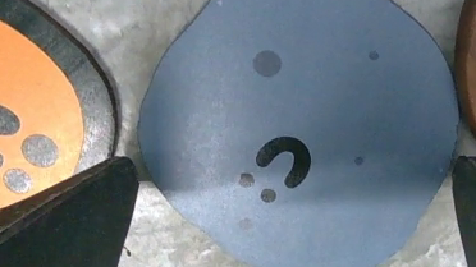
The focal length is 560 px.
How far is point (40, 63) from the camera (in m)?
0.140
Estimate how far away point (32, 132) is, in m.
0.147
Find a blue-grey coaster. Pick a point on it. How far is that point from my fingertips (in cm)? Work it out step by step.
Where the fingertips would meet: at (293, 168), depth ≈ 14.9 cm
Blue-grey coaster: at (298, 114), depth ≈ 14.5 cm
Ahead = object depth - fingertip depth = 14.5 - 14.9 = -0.4 cm
Right of the fingertips ≈ 0.2 cm
Down from the fingertips ≈ -1.5 cm
Straight-line distance = √(ahead² + right² + down²) = √((-0.4)² + 0.2² + (-1.5)²) = 1.6 cm
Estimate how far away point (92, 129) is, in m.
0.148
